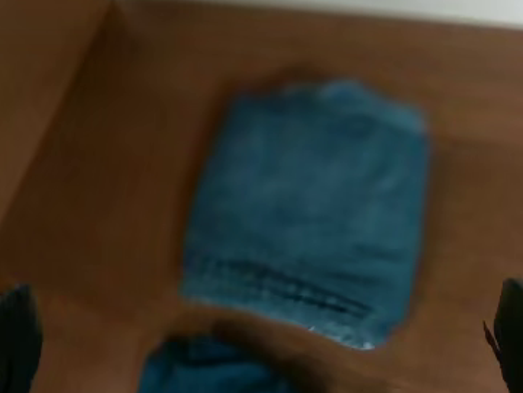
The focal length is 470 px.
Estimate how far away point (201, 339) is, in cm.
45.6
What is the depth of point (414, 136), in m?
0.446
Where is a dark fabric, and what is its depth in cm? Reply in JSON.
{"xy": [198, 368], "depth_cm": 41.9}
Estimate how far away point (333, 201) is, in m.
0.440
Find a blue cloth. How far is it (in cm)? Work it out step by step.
Pixel: (304, 246)
Endpoints: (282, 318), (349, 82)
Size in pixels = √((349 - 282)² + (318 - 82)²) = 245 px
True size ≈ 23.0 cm
Depth = focal length · true size / size in pixels = 470 · 23.0 / 245 = 44.1 cm
